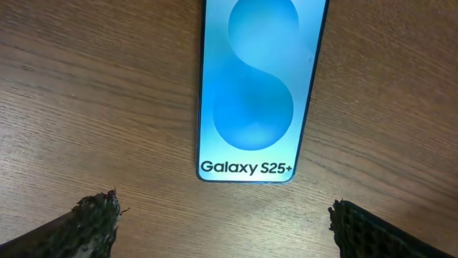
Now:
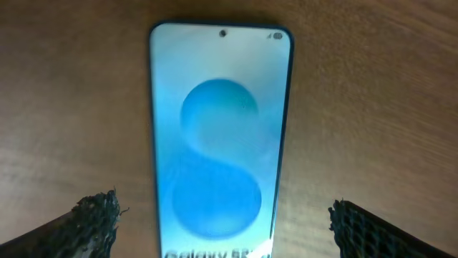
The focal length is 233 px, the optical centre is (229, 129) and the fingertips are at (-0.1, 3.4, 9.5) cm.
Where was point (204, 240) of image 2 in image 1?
[237, 152]
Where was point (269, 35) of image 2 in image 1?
out of view
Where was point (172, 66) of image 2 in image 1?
out of view
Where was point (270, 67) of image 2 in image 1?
out of view
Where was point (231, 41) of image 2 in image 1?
out of view
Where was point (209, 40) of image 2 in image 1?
out of view
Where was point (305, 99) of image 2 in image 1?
[339, 19]
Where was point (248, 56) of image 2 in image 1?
out of view
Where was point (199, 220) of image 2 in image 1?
[235, 132]
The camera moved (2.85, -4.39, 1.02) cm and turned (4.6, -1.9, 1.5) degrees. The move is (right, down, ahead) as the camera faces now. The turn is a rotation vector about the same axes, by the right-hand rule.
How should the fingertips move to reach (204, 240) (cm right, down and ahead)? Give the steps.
In image 1: (237, 152)
Lens distortion: small
Without the rotation = (237, 152) rotated by (-4.6, 1.9, -1.5) degrees = (246, 171)
Parallax in y = 171 - 240 = -69 px
Pixels from centre = 171 - 129 = 42 px
Depth = (focal length · move down - pixels from centre · move ahead) / parallax = (233 · (-4.39) - 42 · 1.02) / (-69) = (-1022.87 - 42.84) / (-69) = -1065.71 / (-69) = 15.4 cm
Right of the camera = (x - centre x) · depth / focal length = (204 - 229) · 15.4 / 233 = -1.7 cm
Down from the camera = (y - centre y) · depth / focal length = (240 - 129) · 15.4 / 233 = 7.3 cm
Offset = (right, down, depth) - fingertips = (-1.7, 7.3, 15.4) - (-0.1, 3.4, 9.5) = (-1.6, 3.9, 5.9) cm
Is that point where the fingertips would close? no
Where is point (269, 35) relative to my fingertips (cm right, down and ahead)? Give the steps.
In image 1: out of view, so can't triangulate
Estimated depth ≈ 12.4 cm
Right of the camera = (x - centre x) · depth / focal length = (269 - 229) · 12.4 / 233 = 2.1 cm
Down from the camera = (y - centre y) · depth / focal length = (35 - 129) · 12.4 / 233 = -5.0 cm
Offset = (right, down, depth) - fingertips = (2.1, -5.0, 12.4) - (-0.1, 3.4, 9.5) = (2.2, -8.4, 2.9) cm
Is that point where the fingertips would close? no
